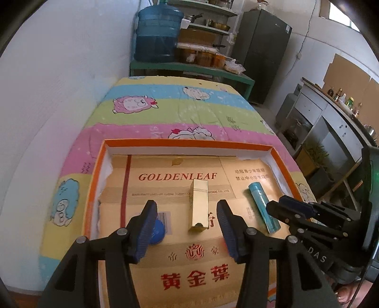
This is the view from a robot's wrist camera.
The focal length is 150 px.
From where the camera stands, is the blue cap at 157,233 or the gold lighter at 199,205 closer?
The blue cap
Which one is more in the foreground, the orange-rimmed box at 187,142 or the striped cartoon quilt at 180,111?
The orange-rimmed box
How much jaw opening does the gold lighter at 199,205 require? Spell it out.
Two centimetres
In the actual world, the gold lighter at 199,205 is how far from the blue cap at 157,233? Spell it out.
Six centimetres
